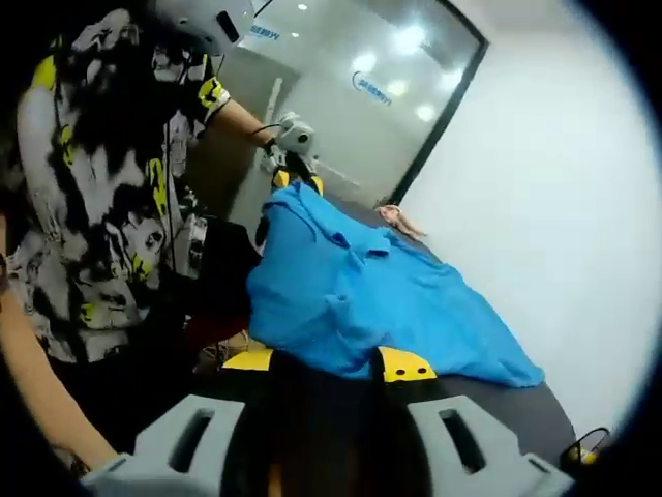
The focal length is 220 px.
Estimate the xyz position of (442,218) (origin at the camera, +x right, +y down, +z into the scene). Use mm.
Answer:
(492, -127, 861)

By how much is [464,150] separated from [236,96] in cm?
109.5

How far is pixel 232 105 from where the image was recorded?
416mm

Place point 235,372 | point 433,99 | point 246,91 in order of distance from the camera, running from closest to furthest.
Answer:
point 235,372 < point 246,91 < point 433,99

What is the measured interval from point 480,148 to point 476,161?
0.073m

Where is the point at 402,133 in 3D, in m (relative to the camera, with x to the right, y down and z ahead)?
(0.388, -0.609, 0.997)

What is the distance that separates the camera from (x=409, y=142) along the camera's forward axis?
40.56 inches

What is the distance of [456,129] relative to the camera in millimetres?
897

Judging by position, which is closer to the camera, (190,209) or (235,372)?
(235,372)

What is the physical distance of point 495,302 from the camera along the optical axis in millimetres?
534

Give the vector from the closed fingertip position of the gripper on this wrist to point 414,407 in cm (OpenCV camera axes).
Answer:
(1.5, -0.5, -7.6)

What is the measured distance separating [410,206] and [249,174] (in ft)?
2.735

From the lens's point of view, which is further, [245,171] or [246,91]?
[245,171]

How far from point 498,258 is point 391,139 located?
778mm

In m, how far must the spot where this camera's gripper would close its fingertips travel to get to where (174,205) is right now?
0.320

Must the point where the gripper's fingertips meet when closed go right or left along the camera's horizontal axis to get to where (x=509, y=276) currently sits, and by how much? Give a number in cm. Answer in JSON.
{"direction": "right", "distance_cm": 56.2}

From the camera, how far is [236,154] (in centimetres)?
91.2

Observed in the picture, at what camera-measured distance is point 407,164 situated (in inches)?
43.17

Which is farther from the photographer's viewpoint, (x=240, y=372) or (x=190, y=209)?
(x=190, y=209)

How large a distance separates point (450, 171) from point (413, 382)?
1.067 meters

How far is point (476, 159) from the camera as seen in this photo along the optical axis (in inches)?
29.66

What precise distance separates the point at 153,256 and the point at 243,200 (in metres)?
0.904

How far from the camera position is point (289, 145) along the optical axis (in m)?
0.430

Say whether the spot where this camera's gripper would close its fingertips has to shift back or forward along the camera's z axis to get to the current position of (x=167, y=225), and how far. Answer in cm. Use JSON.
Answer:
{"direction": "forward", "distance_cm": 11.9}

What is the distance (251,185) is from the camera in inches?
40.11

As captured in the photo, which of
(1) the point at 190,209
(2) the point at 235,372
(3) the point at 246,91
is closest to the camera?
(2) the point at 235,372

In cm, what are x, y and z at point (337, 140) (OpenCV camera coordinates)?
(3.9, -52.0, 96.5)
